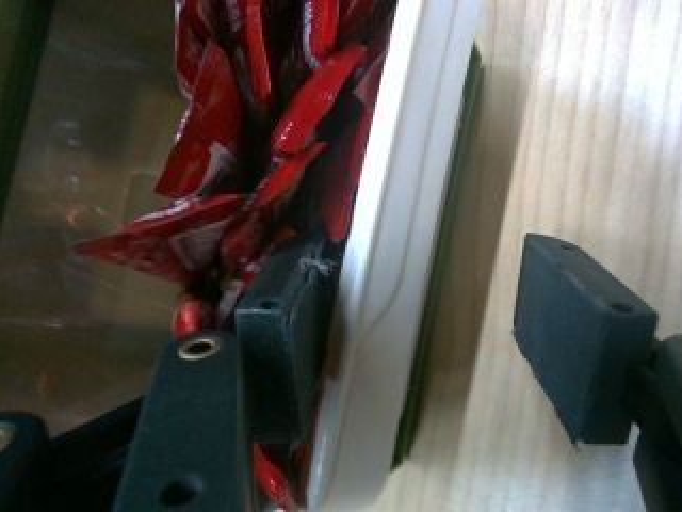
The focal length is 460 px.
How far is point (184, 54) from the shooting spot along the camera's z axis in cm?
9.6

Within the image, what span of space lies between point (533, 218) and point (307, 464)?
3.63 inches

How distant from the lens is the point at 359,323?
0.266ft

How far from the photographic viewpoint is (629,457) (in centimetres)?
9.6

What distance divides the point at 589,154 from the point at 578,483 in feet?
0.278

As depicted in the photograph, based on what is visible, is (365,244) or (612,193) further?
(612,193)

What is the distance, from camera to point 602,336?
67 millimetres

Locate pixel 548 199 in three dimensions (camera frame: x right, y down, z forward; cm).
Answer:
(6.0, -1.6, 12.8)

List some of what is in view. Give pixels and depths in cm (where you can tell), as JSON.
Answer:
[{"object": "red sachets", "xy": [258, 137]}, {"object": "white inner tray", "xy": [399, 233], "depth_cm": 9.5}]

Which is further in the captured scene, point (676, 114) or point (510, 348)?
point (510, 348)

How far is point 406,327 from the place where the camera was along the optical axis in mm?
99

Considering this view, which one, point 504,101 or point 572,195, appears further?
point 504,101

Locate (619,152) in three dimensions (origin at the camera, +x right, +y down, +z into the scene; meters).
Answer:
(0.072, -0.027, 0.113)

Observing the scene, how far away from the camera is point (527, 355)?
0.096 m

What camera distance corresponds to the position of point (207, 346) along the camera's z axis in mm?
71

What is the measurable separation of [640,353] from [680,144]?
64mm

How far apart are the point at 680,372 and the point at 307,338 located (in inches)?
2.13

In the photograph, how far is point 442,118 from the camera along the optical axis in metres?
0.099
